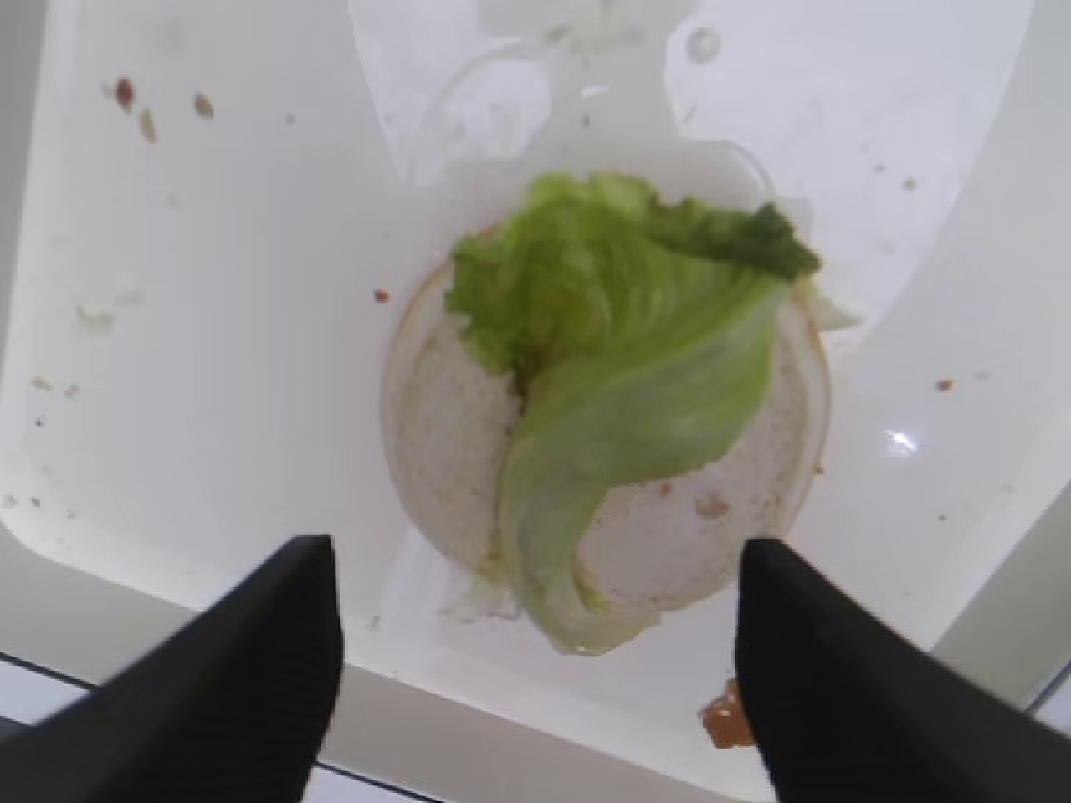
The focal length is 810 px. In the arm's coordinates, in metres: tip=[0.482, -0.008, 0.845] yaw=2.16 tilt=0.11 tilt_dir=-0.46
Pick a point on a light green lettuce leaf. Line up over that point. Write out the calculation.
Light green lettuce leaf: at (621, 392)
Spot straight below the gripper: (559, 453)
Gap right in the image ≈ 0.012 m
Gap up in the image ≈ 0.014 m
Image right, in the arm's axes = (cos(yaw), sin(yaw)) = (cos(2.16), sin(2.16)) = (-0.556, 0.831)
Image up, in the arm's axes = (-sin(yaw), cos(yaw)) = (-0.831, -0.556)
Move = gap right * image right + gap up * image up = 0.012 * (-0.556, 0.831) + 0.014 * (-0.831, -0.556) = (-0.018, 0.002) m
Goal = tip + move = (0.482, -0.008) + (-0.018, 0.002) = (0.464, -0.006) m
Distance to move = sqrt((-0.018)^2 + 0.002^2) = 0.018 m
Lined up to begin with (within 0.02 m)? 0.018 < 0.02, so yes
